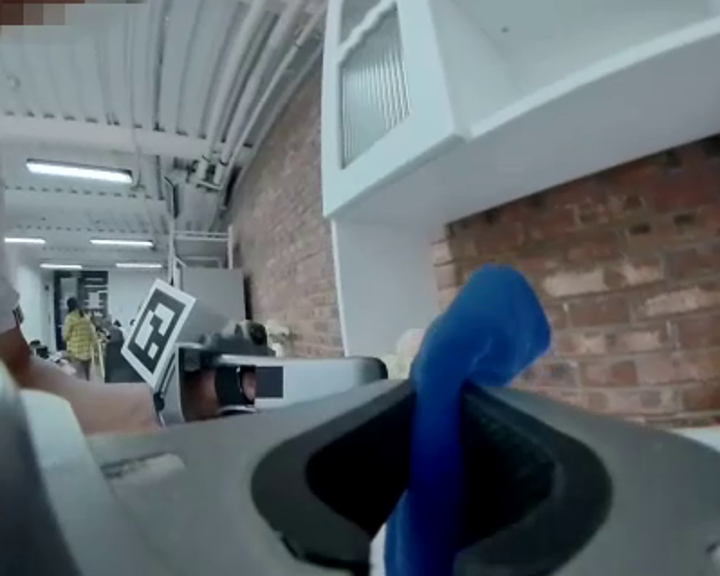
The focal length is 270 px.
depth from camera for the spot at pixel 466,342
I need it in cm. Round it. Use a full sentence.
The spot at pixel 466,342 is at a depth of 10 centimeters.
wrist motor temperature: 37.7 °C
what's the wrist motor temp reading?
The wrist motor temperature is 37.7 °C.
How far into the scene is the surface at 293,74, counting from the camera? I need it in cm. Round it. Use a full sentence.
The distance between the lens and the surface at 293,74 is 159 centimeters.
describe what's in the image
A gripper holds a soft-looking blue item near a brick wall and a white cabinet, with a square black-and-white marker and a person in the background.
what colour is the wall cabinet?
The wall cabinet is white.
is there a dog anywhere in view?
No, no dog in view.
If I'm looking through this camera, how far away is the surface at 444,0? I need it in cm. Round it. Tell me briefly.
The camera depth at the surface at 444,0 is 26 centimeters.
